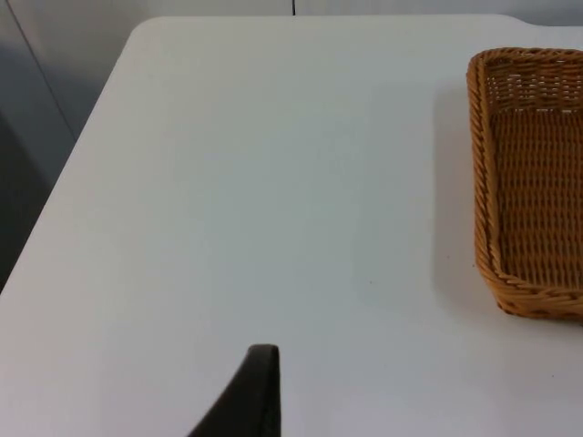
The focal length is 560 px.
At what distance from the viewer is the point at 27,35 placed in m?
0.80

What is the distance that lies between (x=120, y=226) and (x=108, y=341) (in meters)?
0.12

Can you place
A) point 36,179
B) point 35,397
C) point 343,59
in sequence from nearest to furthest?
1. point 35,397
2. point 343,59
3. point 36,179

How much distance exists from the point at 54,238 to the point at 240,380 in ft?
1.48

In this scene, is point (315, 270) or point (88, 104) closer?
point (315, 270)

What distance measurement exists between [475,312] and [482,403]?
7.5 cm

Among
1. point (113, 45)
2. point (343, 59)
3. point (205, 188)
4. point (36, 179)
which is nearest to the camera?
point (205, 188)

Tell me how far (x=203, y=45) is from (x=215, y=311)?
399mm

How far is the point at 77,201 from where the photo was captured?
0.55 metres

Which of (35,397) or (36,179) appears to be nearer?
(35,397)

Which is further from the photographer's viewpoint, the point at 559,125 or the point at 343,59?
the point at 343,59

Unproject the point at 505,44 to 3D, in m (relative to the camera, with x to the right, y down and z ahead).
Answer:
(0.251, -0.222, 0.676)

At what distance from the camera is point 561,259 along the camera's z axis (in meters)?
0.46

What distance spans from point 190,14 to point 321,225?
41.1 centimetres

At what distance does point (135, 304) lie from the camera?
0.47 metres

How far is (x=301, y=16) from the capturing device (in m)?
0.75

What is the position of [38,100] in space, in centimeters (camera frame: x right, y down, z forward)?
(-40.8, -20.3, 89.4)

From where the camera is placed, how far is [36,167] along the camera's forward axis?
1.02 metres

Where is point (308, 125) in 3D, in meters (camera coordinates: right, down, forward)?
(0.014, -0.112, 0.606)

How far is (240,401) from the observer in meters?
0.12

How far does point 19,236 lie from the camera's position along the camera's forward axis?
1169 mm

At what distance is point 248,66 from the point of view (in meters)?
0.68

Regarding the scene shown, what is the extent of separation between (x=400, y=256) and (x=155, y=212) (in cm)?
23.5
